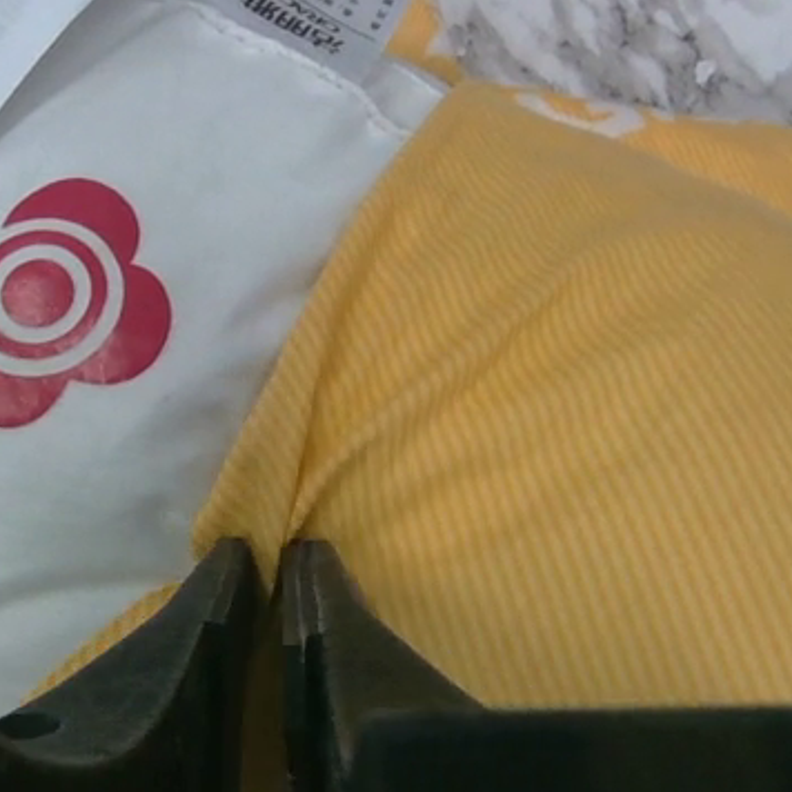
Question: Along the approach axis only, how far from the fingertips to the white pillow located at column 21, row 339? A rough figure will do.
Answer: Approx. 4cm.

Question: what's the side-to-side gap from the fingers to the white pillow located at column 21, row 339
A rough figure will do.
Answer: Left 5cm.

